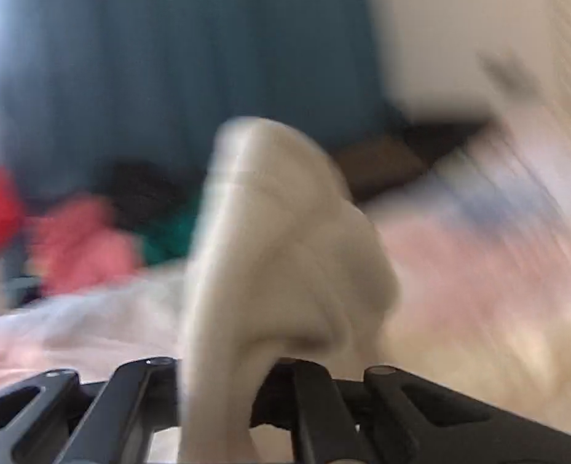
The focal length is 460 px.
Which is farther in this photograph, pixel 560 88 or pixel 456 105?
pixel 456 105

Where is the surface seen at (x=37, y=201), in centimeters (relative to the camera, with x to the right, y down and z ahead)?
(-80.2, -10.0, 133.7)

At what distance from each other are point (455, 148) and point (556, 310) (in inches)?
47.98

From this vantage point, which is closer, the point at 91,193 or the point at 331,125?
the point at 91,193

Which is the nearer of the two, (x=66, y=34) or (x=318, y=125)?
(x=66, y=34)

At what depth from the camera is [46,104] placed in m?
1.314

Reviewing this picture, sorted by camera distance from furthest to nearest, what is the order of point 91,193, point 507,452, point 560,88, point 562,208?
point 91,193
point 560,88
point 562,208
point 507,452

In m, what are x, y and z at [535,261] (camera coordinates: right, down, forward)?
(0.340, 0.039, 0.553)

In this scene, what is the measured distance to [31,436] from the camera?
0.196 feet

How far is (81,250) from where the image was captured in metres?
1.198

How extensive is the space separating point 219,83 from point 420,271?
47.93 inches

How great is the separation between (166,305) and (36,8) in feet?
4.199

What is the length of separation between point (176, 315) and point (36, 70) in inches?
46.91

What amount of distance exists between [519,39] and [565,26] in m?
0.200

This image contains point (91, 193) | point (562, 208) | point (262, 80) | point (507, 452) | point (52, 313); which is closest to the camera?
point (507, 452)

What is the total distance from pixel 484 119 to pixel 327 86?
2.065 ft

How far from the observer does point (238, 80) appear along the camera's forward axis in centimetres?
158.9

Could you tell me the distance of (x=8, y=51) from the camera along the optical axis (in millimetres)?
1233

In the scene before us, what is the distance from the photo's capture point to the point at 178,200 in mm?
1252

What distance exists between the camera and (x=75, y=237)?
1220mm

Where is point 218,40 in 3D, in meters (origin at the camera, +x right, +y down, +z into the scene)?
(-0.224, -0.691, 1.540)

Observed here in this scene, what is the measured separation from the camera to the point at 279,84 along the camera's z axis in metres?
1.672

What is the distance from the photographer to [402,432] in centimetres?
6.9
